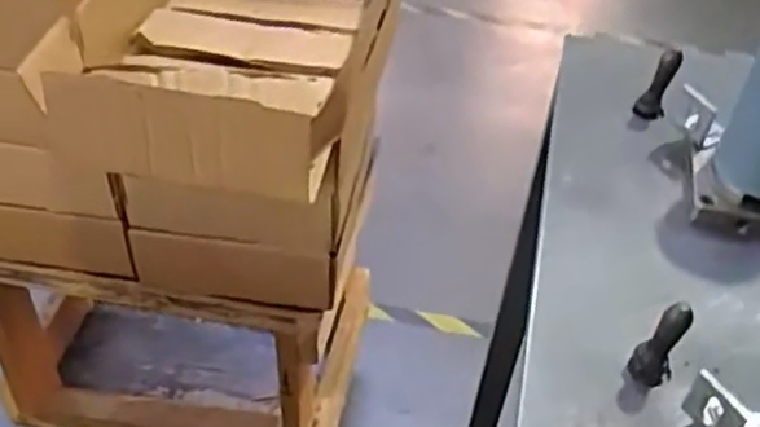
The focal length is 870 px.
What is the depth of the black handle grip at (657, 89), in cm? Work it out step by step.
Edges: (672, 47), (643, 121)
Actual size ≈ 6.8 cm
Size in pixels = √((672 - 643)² + (121 - 47)²) = 79 px
Distance = focal length · actual size / size in pixels = 870 · 6.8 / 79 = 74.9 cm
